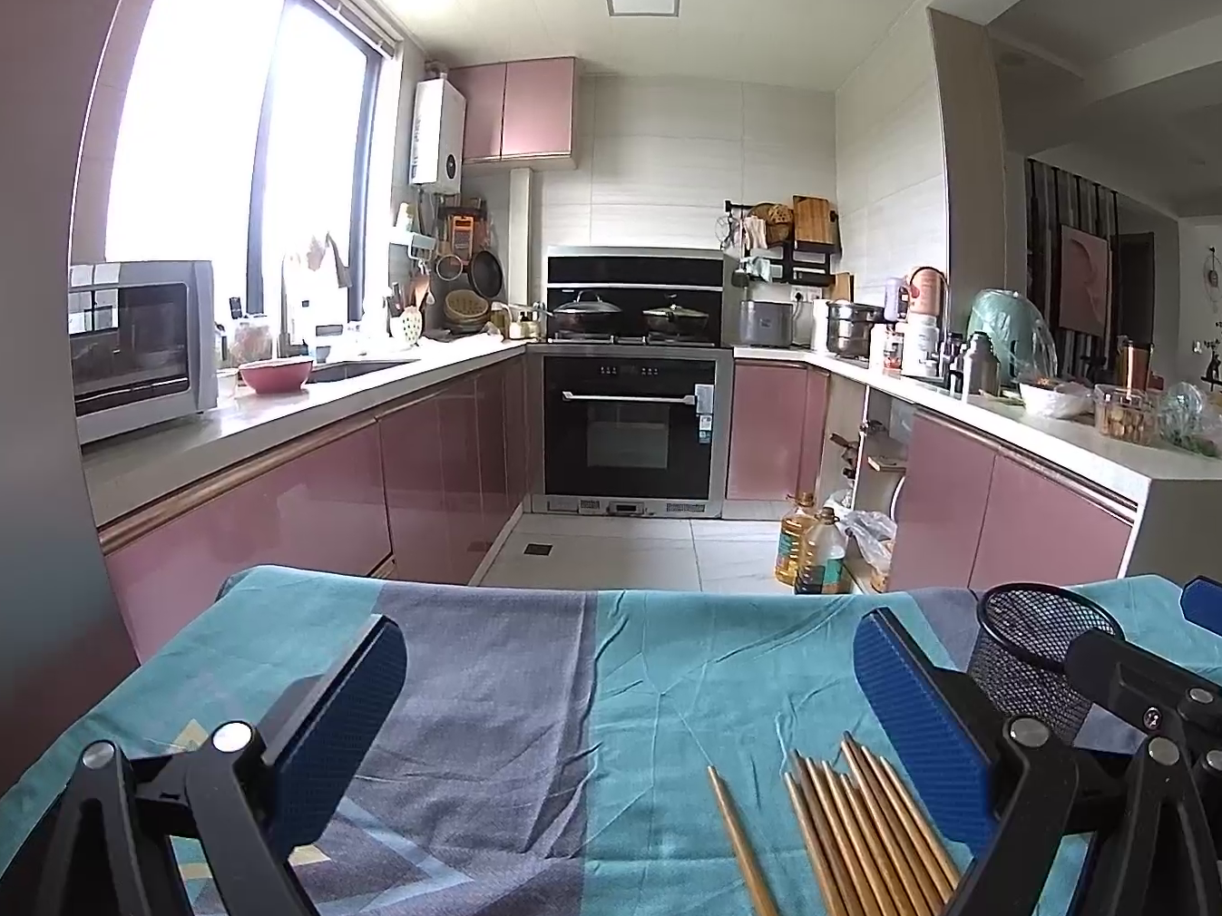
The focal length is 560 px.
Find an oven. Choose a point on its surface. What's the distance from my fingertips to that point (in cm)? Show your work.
Where the fingertips would meet: at (628, 606), depth ≈ 13.1 cm
Oven: at (635, 423), depth ≈ 247.9 cm
Forward = object depth − fingertip depth = 247.9 − 13.1 = 234.8 cm
Right of the fingertips ≈ 2.8 cm
Down from the fingertips ≈ -19.7 cm
Distance = √(forward² + right² + down²) = √(234.8² + 2.8² + (-19.7)²) = 235.6 cm
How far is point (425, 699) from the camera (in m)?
0.301
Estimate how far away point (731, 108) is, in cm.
254.4
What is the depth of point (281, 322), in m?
1.368
